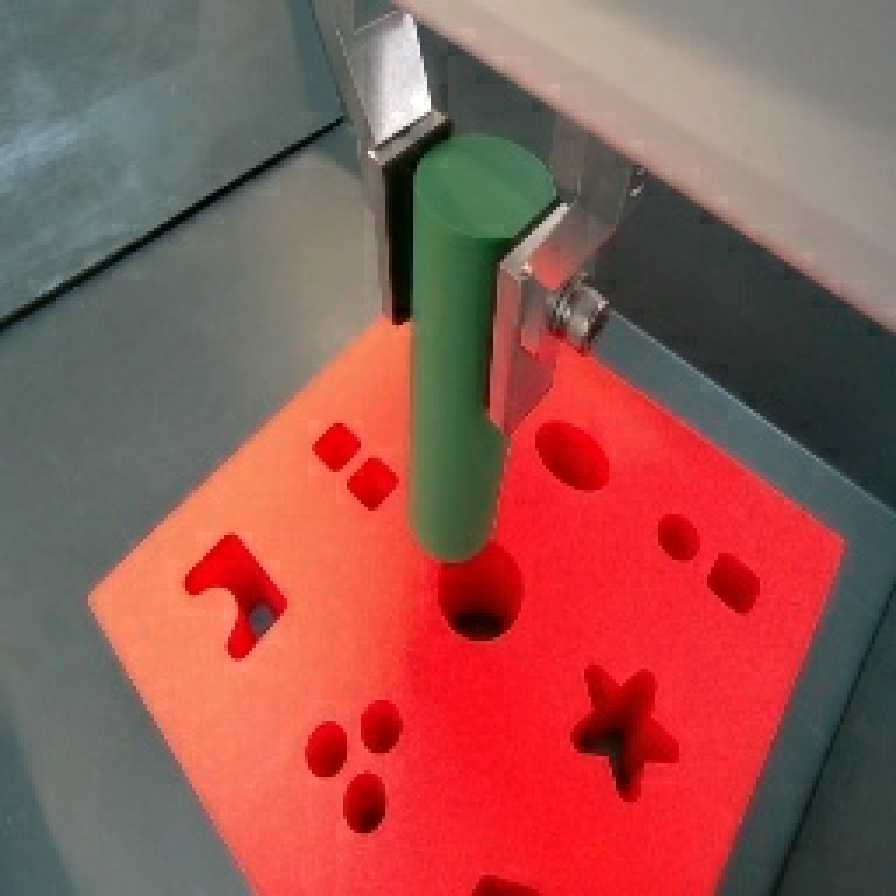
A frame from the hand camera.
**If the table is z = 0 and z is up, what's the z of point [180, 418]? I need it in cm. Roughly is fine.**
Approximately 0cm

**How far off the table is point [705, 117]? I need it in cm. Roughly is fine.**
Approximately 22cm

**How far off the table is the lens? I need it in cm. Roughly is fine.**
Approximately 25cm

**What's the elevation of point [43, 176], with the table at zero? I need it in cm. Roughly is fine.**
Approximately 4cm

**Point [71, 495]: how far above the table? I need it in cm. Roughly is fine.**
Approximately 0cm

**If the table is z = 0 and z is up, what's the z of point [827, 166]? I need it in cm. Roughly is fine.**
Approximately 22cm

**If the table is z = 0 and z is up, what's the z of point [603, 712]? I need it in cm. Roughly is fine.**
Approximately 3cm

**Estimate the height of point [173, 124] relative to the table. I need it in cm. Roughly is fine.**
Approximately 4cm

